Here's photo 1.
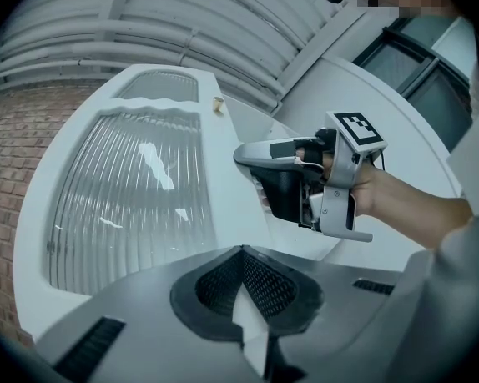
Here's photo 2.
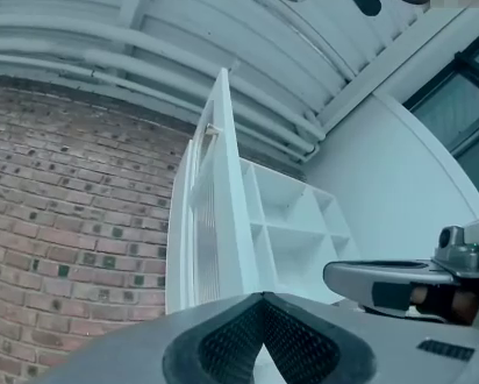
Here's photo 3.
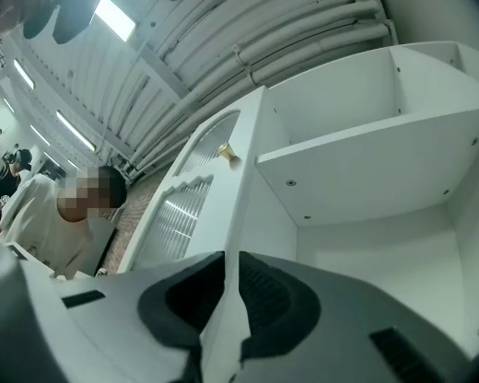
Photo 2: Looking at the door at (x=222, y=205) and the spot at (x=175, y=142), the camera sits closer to the door at (x=222, y=205).
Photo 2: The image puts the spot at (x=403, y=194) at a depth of 916 millimeters.
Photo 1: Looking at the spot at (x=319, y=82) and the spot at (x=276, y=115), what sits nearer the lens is the spot at (x=319, y=82).
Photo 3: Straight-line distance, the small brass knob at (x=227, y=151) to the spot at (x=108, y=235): 2310 millimeters.
